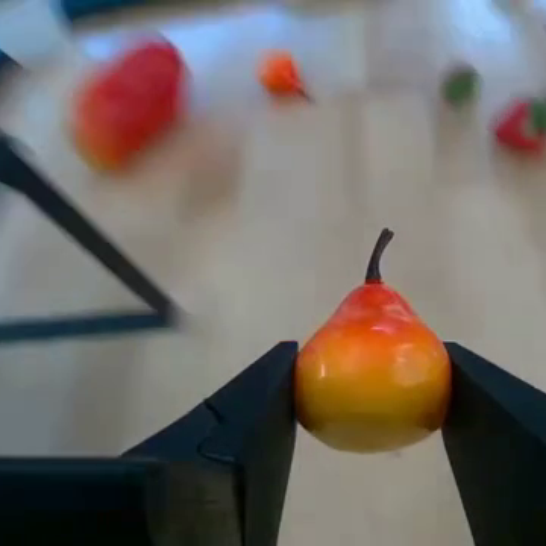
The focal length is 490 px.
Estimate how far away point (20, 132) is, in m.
0.456
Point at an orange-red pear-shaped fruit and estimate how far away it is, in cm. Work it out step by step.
Position in the image: (375, 372)
Opposite edges: (295, 384), (425, 324)
Size in pixels = √((425 - 295)² + (384 - 324)²) = 143 px
Physical size ≈ 2.7 cm
Distance = focal length × physical size / size in pixels = 490 × 2.7 / 143 = 9.3 cm
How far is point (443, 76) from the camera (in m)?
0.375
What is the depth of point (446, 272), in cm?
28.5
